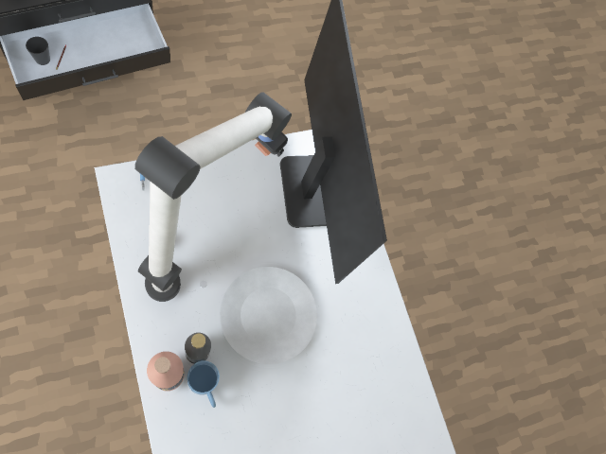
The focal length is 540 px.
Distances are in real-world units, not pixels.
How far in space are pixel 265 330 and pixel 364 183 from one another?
0.514m

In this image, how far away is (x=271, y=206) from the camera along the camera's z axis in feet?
5.025

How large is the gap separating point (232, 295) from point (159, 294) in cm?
18.4

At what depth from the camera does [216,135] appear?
3.019 feet

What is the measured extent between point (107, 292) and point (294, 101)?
1.281 m

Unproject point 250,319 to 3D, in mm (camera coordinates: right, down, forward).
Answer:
(-137, 241, 1415)

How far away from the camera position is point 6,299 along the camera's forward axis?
2174 millimetres

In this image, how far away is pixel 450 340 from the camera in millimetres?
2478

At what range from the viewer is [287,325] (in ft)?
4.684

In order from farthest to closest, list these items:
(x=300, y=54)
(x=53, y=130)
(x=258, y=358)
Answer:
(x=300, y=54) → (x=53, y=130) → (x=258, y=358)

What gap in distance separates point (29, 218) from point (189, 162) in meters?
1.773

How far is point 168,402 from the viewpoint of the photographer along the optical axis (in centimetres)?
131.6

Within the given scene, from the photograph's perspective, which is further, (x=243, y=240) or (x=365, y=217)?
(x=243, y=240)

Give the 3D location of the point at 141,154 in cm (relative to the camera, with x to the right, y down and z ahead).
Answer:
(-24.1, -10.8, 80.8)

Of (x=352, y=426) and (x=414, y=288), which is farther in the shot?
(x=414, y=288)

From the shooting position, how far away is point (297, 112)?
2.712 metres

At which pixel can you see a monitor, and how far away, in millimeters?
(335, 156), 1306 millimeters

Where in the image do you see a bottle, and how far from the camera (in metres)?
[165, 372], 1.056 metres

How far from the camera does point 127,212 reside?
4.748 ft

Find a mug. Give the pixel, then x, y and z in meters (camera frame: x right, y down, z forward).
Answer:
[204, 379], at (-0.245, 0.379, 1.345)
